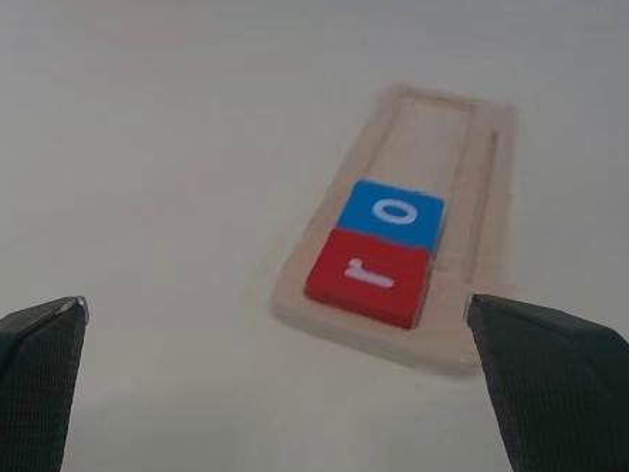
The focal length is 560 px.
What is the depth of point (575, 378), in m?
0.073
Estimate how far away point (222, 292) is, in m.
0.180
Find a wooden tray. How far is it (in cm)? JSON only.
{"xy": [439, 144], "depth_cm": 25.3}
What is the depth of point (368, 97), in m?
0.291
